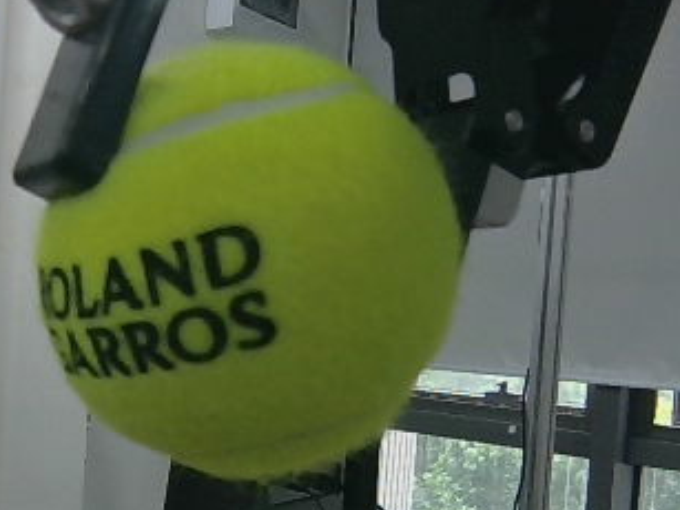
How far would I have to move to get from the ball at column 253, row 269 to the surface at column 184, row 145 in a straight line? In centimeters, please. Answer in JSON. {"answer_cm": 2.0}
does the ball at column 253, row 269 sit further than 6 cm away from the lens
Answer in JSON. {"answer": true}
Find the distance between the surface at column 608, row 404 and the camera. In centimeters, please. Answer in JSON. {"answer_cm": 272.4}
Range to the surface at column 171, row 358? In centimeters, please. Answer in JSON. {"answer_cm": 13.9}
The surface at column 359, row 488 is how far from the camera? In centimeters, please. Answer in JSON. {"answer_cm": 118.5}
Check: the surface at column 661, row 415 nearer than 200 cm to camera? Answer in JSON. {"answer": false}
